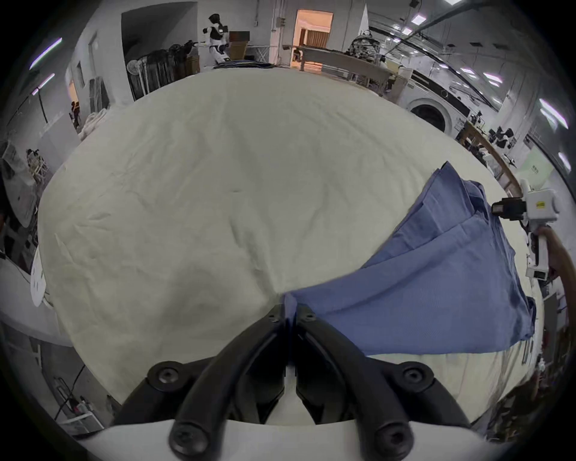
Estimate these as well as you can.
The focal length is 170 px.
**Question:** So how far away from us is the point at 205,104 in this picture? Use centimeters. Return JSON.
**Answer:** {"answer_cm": 25.9}

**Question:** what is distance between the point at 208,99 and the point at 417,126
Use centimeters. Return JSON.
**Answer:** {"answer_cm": 66.8}

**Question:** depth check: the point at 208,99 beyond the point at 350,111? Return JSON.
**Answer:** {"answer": false}

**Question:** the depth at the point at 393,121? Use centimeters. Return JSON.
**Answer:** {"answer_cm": 36.6}

